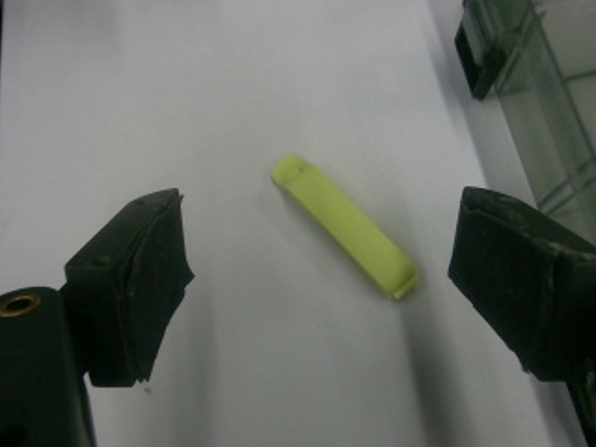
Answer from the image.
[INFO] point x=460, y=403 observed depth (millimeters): 127
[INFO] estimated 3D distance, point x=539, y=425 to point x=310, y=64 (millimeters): 154
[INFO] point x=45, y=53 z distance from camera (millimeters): 203
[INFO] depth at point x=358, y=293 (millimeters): 142
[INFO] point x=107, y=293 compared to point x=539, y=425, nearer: point x=107, y=293
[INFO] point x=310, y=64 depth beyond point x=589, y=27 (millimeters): 46
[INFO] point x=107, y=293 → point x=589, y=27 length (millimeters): 155
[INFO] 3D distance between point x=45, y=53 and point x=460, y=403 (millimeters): 243
